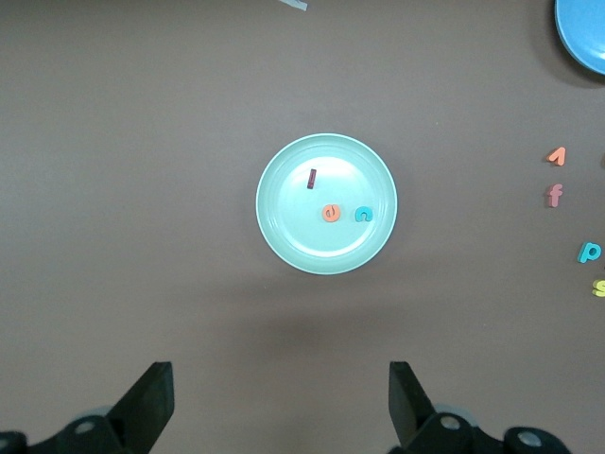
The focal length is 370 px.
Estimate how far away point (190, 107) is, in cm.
52.7
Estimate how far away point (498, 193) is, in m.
0.53
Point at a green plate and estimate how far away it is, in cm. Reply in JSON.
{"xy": [354, 180], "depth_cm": 52.8}
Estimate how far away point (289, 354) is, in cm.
56.2
